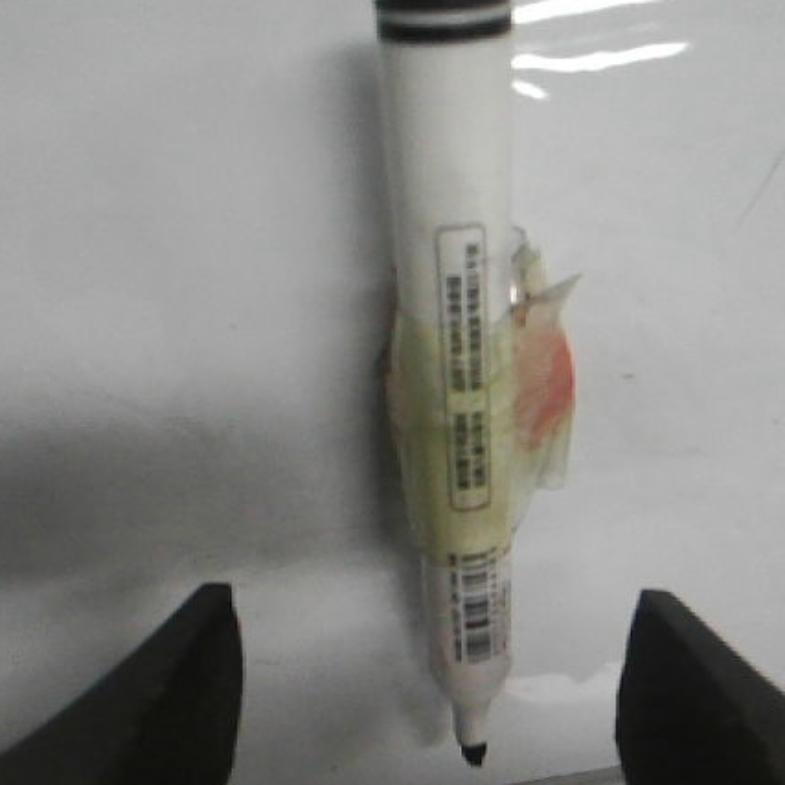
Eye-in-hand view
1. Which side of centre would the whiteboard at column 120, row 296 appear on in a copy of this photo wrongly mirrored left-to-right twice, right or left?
Left
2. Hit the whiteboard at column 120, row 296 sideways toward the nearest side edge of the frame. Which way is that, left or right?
Left
